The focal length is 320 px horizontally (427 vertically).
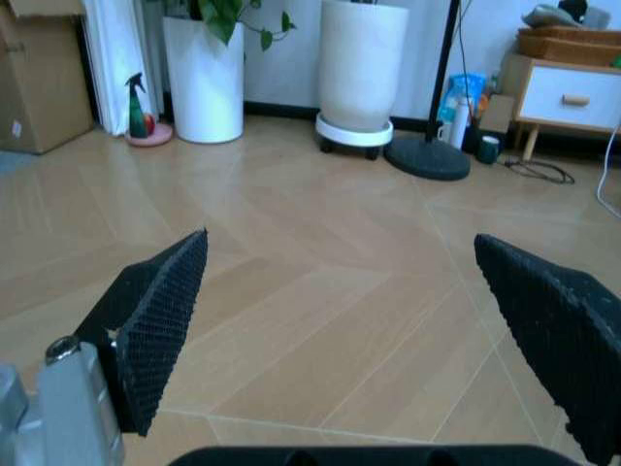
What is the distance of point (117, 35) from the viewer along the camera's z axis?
139.8 centimetres

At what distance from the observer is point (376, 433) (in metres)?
0.558

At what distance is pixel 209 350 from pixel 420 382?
0.440m

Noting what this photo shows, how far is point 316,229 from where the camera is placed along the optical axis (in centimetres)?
102.5

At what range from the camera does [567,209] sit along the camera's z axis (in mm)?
1272

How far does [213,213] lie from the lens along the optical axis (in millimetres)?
1055

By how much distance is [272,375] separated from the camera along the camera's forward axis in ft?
2.056

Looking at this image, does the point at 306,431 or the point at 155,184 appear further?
the point at 155,184

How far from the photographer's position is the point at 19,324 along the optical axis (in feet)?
2.185

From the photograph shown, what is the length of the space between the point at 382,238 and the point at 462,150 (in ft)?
3.226

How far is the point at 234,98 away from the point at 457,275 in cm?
117.5

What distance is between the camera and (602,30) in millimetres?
1422

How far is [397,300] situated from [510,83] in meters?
1.371

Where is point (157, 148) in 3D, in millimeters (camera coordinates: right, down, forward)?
(-698, -304, 1457)

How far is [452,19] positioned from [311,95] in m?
0.840

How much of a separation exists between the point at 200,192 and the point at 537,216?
4.218ft

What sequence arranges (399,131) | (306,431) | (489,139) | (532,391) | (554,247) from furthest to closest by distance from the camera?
(399,131), (489,139), (554,247), (532,391), (306,431)

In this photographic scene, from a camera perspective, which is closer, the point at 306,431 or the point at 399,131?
the point at 306,431

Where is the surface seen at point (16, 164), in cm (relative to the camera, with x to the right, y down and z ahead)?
(-114.7, -20.9, 122.4)

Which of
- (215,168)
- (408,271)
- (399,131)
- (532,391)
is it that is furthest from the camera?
(399,131)

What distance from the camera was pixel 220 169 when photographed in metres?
1.327

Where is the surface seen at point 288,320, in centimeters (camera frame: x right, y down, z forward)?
(-4.4, 14.9, 73.2)

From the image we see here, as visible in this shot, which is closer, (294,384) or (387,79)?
(294,384)
